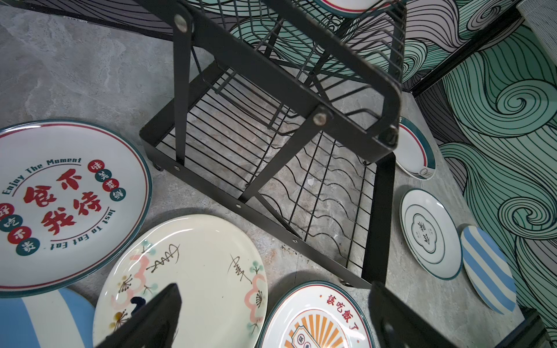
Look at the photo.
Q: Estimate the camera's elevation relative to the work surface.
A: It's 0.323 m up.
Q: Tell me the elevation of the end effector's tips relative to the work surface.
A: The drop is 0.224 m.
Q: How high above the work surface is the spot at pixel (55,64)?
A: It's 0.000 m up.
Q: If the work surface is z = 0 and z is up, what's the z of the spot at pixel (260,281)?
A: It's 0.016 m up.
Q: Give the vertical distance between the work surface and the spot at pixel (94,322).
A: Its height is 0.019 m.
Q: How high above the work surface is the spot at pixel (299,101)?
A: Its height is 0.242 m.
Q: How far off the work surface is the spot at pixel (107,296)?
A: It's 0.018 m up.
